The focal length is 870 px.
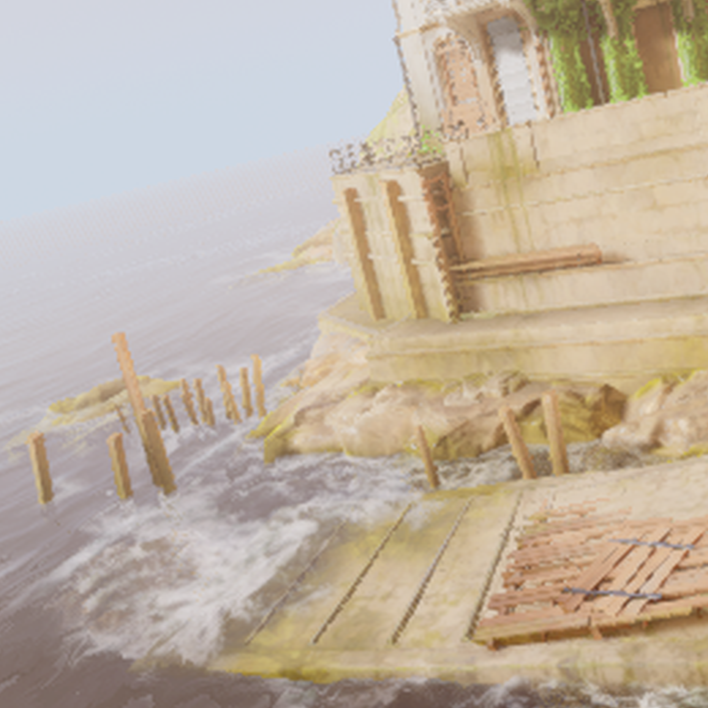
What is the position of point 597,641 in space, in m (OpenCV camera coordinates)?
(4.12, 4.72, 15.25)

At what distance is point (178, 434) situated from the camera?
3402 cm

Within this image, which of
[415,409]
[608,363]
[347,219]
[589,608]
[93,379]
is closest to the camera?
[589,608]

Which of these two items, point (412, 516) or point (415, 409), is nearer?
point (412, 516)

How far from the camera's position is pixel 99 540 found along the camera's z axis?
28272 mm

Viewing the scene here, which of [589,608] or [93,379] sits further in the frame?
[93,379]

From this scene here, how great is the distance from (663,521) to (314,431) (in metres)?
13.1

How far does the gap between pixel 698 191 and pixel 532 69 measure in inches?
338

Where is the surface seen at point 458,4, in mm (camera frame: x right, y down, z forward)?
(3809, -12737, 30141)

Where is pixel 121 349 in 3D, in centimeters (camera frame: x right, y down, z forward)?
(-733, -30, 2781)

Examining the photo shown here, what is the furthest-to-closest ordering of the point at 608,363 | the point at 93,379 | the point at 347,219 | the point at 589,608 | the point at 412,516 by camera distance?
the point at 93,379 > the point at 347,219 > the point at 608,363 > the point at 412,516 > the point at 589,608

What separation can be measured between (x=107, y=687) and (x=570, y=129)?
1857 centimetres

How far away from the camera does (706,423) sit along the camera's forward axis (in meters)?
21.2

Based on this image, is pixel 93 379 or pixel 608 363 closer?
pixel 608 363

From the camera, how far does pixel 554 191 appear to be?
2537 centimetres

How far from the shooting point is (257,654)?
18162mm

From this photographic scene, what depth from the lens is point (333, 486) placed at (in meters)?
27.0

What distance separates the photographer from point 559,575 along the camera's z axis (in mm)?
16949

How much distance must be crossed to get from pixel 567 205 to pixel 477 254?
3.41m

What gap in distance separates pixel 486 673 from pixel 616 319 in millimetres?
11522

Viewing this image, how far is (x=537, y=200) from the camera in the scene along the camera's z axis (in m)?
25.7

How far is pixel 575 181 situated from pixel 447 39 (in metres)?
9.52

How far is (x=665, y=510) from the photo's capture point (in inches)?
708
